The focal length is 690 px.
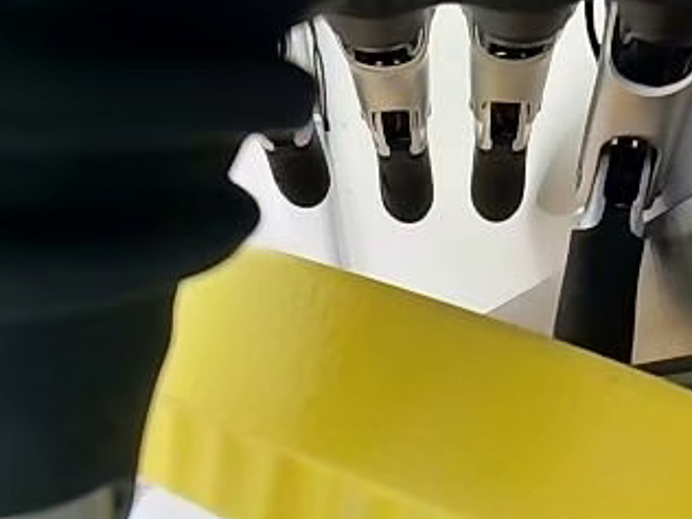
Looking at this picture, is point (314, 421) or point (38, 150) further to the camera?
point (314, 421)

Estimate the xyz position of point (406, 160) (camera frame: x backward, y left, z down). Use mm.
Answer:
(-174, -16, -24)

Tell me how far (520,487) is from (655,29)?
0.246ft

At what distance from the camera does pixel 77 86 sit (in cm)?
5.0

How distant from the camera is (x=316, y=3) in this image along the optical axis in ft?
0.226

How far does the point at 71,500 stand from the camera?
65 mm

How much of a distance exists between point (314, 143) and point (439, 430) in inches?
4.27

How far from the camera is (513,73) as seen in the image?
14.2 cm

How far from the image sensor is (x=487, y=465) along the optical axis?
97mm

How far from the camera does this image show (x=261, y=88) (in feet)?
0.208

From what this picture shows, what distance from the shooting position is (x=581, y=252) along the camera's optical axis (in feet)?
0.463

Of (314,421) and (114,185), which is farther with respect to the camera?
(314,421)

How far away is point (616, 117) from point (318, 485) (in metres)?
0.088

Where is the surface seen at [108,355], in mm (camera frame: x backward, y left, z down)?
(-62, 20, 8)

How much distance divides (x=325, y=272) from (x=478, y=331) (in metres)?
0.027

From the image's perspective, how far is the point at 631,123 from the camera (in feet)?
0.429

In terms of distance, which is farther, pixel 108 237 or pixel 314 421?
pixel 314 421

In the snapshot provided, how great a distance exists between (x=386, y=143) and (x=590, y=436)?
0.309ft

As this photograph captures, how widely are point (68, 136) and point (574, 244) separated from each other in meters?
0.114

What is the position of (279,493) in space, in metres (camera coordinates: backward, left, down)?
(-0.111, 0.011, 0.038)

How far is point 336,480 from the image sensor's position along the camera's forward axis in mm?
104
